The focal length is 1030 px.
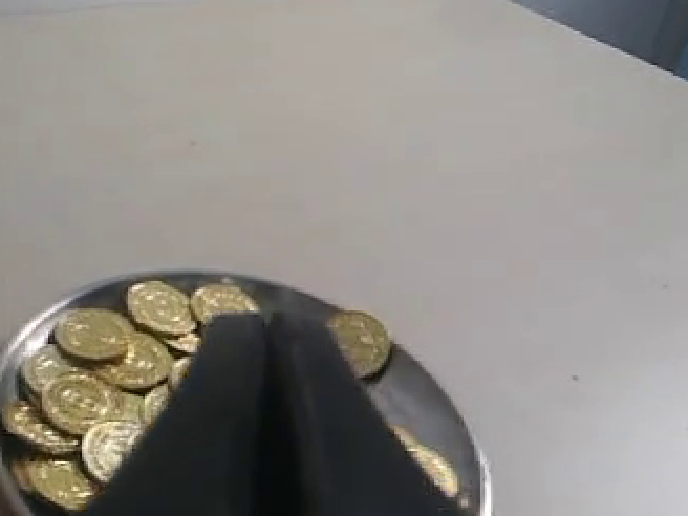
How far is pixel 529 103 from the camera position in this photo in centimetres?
85.6

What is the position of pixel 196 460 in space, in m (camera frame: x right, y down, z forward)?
(-0.012, 0.016, 0.085)

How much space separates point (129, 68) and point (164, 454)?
2.210ft

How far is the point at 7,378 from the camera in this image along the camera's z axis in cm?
41.2

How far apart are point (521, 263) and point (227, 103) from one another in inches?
9.21

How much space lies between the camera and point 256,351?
10.5 centimetres

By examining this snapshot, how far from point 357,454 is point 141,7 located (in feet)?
2.630

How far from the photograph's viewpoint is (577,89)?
3.000 ft

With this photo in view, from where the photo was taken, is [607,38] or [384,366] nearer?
[384,366]

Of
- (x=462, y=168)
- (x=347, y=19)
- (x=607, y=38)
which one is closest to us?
(x=462, y=168)

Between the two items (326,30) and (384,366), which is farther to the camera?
(326,30)

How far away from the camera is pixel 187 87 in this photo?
72.3cm

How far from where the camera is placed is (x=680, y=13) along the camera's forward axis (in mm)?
1548

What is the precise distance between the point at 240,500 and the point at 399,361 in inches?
16.42

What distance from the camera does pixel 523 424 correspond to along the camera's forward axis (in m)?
0.497

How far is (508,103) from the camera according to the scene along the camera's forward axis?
0.845 meters

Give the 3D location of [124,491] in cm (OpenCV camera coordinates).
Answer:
(-1.7, 1.7, 8.0)

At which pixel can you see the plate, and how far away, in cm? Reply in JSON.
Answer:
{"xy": [428, 399], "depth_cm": 47.9}
